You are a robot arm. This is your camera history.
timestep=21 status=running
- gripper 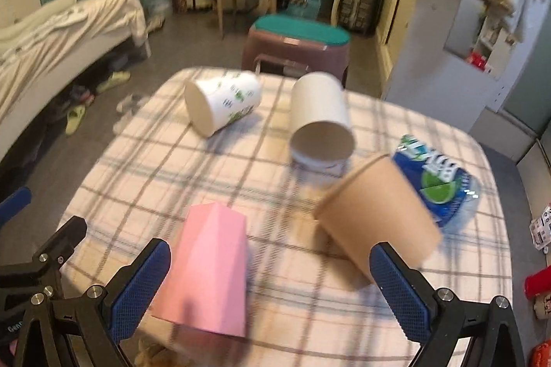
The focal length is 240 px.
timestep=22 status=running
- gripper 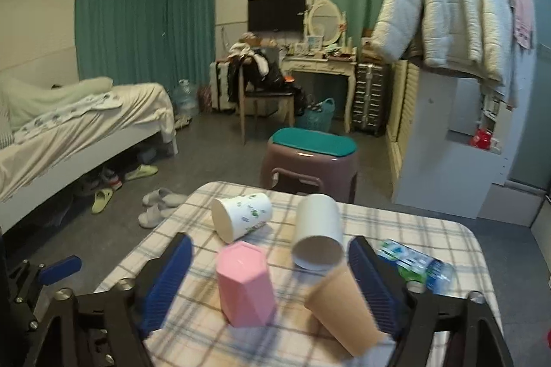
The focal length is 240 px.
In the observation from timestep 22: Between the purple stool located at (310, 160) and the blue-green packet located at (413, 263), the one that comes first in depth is the blue-green packet.
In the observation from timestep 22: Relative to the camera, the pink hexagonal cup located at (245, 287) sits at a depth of 7.8 inches.
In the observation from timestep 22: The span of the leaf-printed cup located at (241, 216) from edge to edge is 2.4 inches.
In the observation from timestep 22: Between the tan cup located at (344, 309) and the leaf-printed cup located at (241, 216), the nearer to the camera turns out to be the tan cup.
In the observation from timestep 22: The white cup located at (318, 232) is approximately 2.5 inches in width.
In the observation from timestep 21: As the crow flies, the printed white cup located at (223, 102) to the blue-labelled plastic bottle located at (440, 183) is 9.6 inches.
